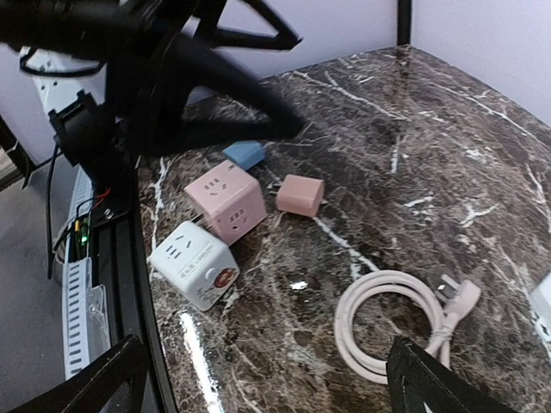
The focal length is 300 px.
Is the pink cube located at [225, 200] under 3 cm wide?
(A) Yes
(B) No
(B)

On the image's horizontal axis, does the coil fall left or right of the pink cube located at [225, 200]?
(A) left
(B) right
(B)

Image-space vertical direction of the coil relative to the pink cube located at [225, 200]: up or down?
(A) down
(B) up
(A)

